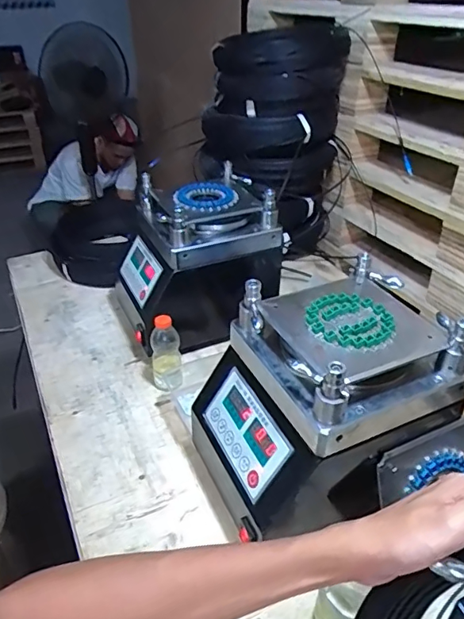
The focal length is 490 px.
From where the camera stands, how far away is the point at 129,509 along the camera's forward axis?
2.249 ft

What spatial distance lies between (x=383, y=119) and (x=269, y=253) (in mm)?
568

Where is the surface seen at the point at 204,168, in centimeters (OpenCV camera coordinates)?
(-7.3, -37.2, 128.7)

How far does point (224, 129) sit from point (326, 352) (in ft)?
2.764

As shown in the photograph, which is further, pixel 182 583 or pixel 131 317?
pixel 131 317

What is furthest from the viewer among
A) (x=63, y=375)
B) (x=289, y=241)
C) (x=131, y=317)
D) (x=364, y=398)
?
(x=289, y=241)

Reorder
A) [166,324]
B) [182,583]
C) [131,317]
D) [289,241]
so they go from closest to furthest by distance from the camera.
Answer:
[182,583] → [166,324] → [131,317] → [289,241]

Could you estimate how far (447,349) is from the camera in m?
0.556

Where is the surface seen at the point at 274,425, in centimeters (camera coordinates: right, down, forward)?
(5.0, 13.7, 57.2)

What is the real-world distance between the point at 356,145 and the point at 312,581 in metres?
1.166

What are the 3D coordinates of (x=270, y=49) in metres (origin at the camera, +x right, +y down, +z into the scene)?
(0.081, -0.551, 1.032)

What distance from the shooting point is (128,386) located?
0.913m

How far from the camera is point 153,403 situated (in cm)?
85.8

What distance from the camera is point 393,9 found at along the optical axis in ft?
3.683

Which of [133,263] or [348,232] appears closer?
[133,263]

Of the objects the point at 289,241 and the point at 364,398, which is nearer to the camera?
the point at 364,398

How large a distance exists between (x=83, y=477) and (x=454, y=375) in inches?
21.09

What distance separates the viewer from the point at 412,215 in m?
1.363

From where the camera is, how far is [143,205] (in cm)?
95.1

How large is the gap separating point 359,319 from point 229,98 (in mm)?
772

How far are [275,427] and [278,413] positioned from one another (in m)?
0.018

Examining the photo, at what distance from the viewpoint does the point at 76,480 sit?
72.4 cm

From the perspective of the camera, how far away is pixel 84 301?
3.705 feet
